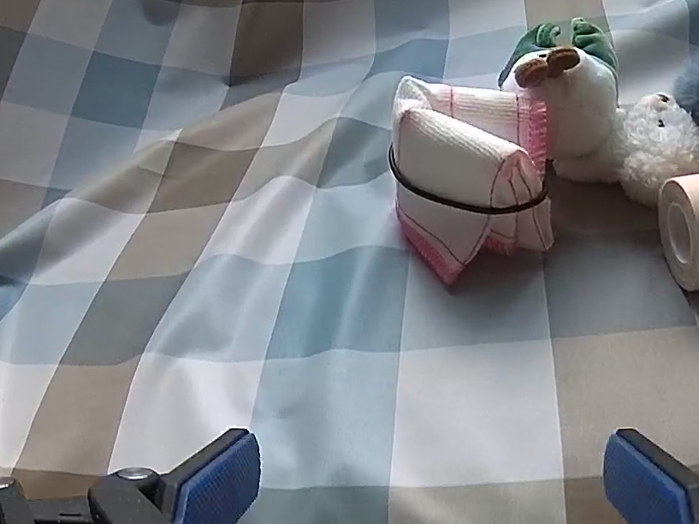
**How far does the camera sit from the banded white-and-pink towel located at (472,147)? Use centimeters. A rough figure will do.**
24 cm.

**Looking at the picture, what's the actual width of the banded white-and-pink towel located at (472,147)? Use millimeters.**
65 mm.

